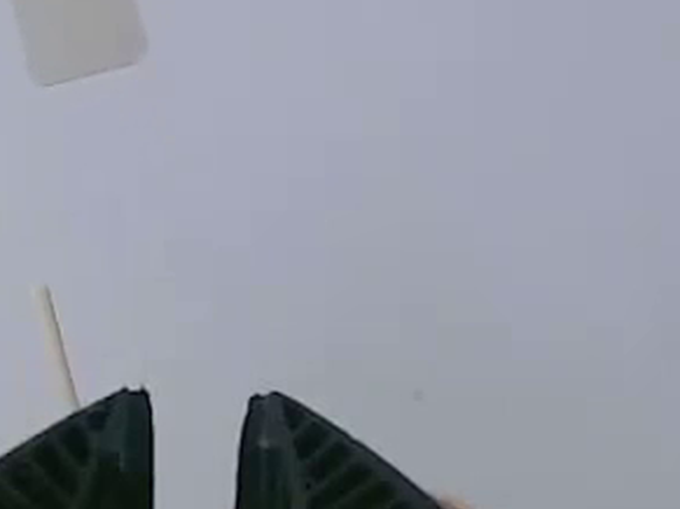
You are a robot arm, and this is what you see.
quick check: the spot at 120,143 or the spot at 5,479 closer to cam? The spot at 5,479 is nearer the lens.
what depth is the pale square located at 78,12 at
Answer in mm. Looks like 484 mm.
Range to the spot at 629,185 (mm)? I'd say 524 mm.
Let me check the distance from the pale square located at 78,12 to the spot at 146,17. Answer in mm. My estimate is 32 mm.
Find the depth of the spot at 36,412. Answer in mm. Around 517 mm.
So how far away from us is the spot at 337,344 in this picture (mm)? Somewhere near 525 mm.
